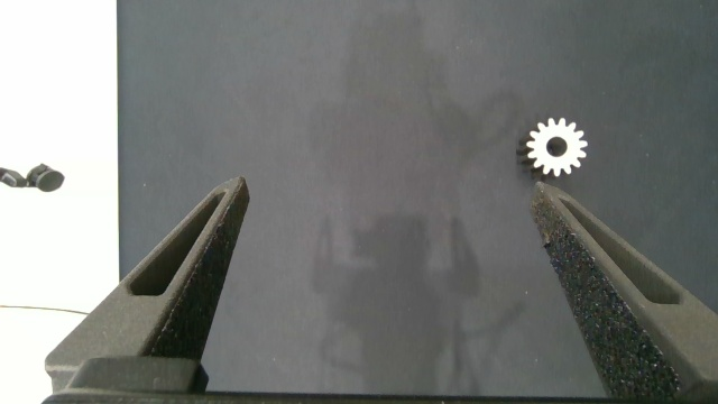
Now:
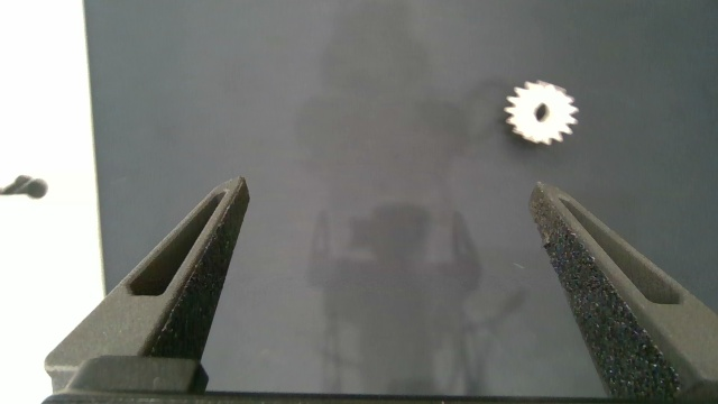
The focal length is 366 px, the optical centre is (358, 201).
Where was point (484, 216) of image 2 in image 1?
[488, 228]
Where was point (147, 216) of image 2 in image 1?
[159, 214]
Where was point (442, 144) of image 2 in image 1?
[450, 156]
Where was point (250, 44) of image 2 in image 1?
[267, 51]
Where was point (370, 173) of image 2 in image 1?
[379, 182]
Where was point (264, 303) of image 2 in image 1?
[269, 304]
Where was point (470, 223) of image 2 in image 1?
[474, 235]
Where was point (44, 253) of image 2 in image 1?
[58, 245]
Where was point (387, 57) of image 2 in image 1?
[400, 70]
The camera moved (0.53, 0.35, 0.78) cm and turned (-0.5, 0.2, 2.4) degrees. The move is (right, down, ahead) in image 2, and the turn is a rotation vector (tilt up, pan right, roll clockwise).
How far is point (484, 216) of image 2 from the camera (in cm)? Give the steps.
Same point in image 1: (488, 228)
Lens distortion: small
Corrected for the turn = (488, 228) rotated by (0.5, -0.2, -2.4) degrees = (487, 219)
Disparity in x = 487 - 484 = 3 px, too small to triangulate
Depth ≈ 28.1 cm
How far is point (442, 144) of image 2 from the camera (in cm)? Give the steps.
Same point in image 1: (450, 156)
Lens distortion: small
Corrected for the turn = (450, 156) rotated by (0.5, -0.2, -2.4) degrees = (447, 149)
Disparity in x = 447 - 442 = 5 px, too small to triangulate
Depth ≈ 28.4 cm
